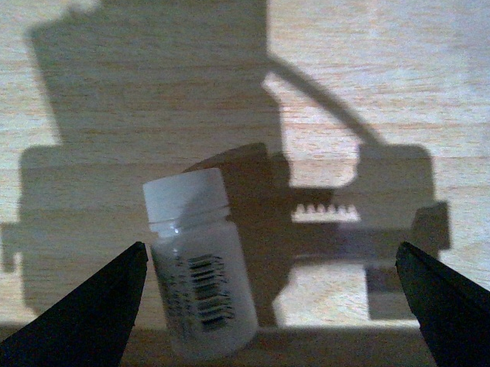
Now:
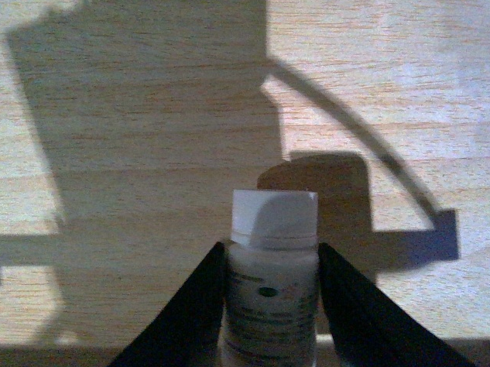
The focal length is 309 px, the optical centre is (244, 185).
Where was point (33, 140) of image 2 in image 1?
[47, 134]
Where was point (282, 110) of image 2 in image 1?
[282, 109]
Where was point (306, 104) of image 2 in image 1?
[304, 103]
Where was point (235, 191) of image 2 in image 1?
moved
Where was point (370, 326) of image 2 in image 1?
on the gripper
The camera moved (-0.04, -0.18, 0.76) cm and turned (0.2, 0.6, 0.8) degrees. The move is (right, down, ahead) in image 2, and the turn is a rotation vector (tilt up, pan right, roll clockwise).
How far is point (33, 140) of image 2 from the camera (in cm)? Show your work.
In image 1: (47, 134)
Lens distortion: small
Corrected for the turn = (47, 134) rotated by (-0.2, -0.6, -0.8) degrees = (42, 138)
Parallax in x = 42 - 33 = 9 px, too small to triangulate
Estimated depth ≈ 11.4 cm
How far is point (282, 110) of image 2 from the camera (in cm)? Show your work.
In image 1: (282, 109)
Lens distortion: small
Corrected for the turn = (282, 109) rotated by (-0.2, -0.6, -0.8) degrees = (278, 110)
Parallax in x = 278 - 282 = -4 px, too small to triangulate
Estimated depth ≈ 11.0 cm
